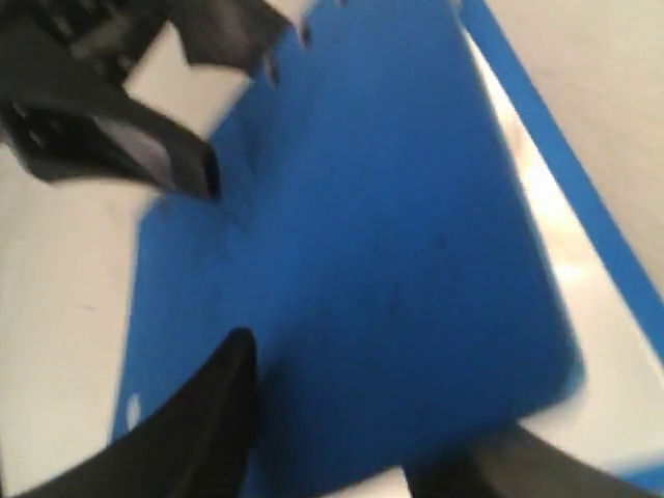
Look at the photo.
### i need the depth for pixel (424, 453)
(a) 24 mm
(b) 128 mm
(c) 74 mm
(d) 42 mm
c

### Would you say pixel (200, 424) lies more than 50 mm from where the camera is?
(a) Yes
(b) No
a

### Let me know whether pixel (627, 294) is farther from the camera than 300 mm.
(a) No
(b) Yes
a

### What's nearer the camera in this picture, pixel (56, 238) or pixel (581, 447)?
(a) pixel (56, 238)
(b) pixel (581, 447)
b

